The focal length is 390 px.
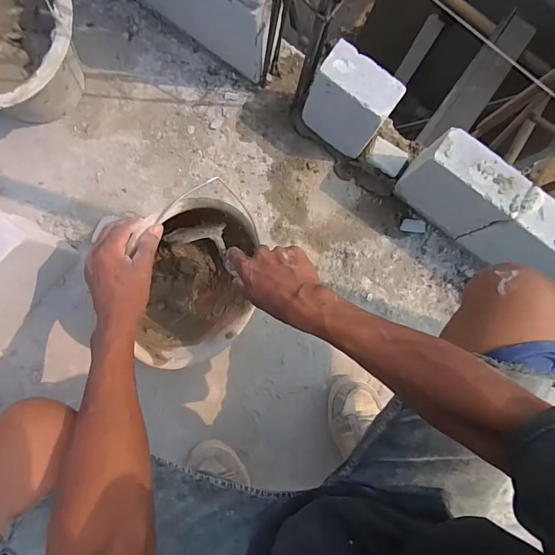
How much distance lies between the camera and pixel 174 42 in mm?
789

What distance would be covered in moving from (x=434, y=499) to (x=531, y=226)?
45.2 centimetres

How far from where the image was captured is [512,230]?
664mm

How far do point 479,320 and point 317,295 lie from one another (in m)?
0.189

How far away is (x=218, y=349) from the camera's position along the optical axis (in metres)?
0.631

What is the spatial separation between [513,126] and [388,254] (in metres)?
2.216

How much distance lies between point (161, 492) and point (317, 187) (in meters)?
0.599

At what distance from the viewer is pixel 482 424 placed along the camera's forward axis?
0.311 m

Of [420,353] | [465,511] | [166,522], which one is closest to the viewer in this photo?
[420,353]

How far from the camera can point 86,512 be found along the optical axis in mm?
298

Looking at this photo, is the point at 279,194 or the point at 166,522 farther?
the point at 279,194

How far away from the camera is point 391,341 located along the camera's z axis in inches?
14.41

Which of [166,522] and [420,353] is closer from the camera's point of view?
[420,353]

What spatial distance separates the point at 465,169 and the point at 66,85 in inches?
27.27

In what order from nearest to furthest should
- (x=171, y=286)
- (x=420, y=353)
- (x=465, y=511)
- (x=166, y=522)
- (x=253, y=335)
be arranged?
(x=420, y=353)
(x=166, y=522)
(x=465, y=511)
(x=171, y=286)
(x=253, y=335)

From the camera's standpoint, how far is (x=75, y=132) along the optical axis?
74.8cm

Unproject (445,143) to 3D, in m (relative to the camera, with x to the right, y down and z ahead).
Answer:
(0.273, -0.218, 0.629)

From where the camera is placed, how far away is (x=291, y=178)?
787 mm

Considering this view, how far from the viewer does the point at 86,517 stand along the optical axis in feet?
0.970

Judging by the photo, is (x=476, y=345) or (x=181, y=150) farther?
(x=181, y=150)

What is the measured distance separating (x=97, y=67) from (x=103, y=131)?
0.440 ft

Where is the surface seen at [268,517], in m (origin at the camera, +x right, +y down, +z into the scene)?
(-0.011, 0.293, 0.472)

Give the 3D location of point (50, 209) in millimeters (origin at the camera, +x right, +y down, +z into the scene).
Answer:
(-429, -128, 732)
